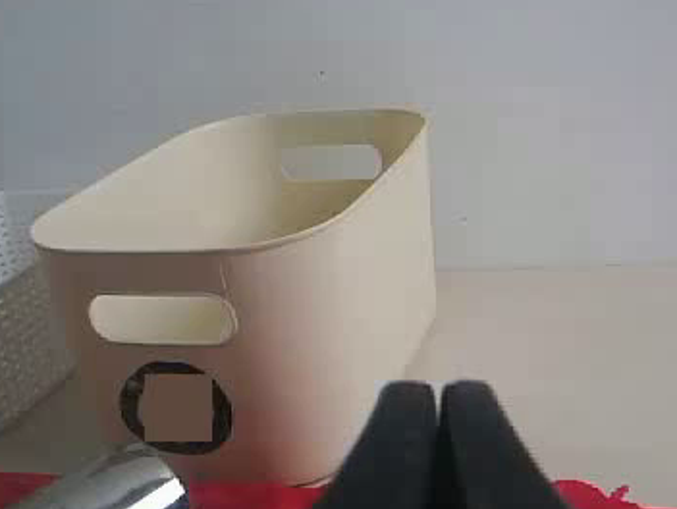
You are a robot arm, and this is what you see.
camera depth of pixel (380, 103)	0.68 meters
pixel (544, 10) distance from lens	0.62 meters
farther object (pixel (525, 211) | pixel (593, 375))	pixel (525, 211)
